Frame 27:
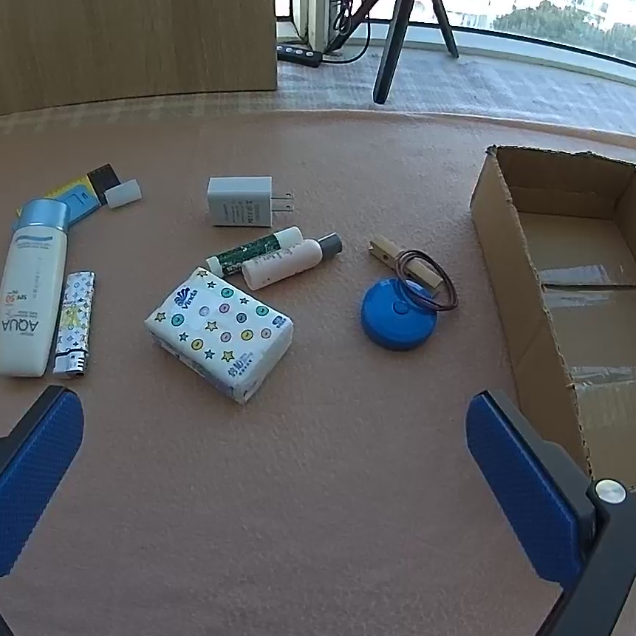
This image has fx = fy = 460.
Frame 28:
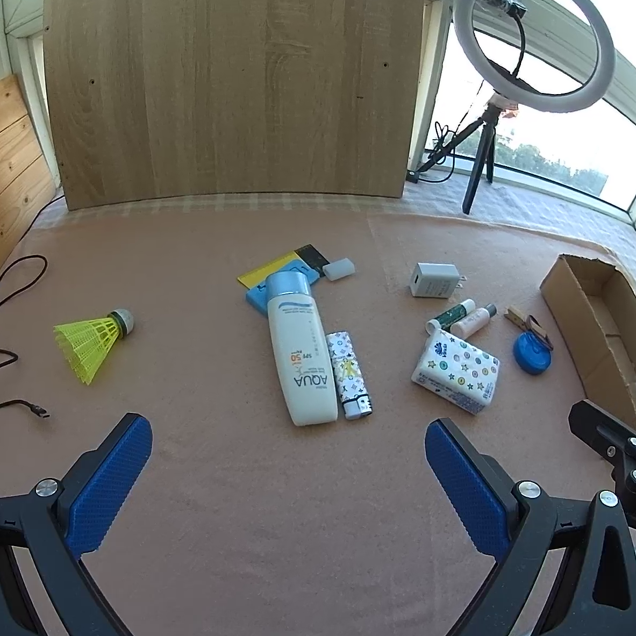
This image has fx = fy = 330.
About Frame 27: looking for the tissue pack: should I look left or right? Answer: left
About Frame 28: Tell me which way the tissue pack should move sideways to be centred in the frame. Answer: left
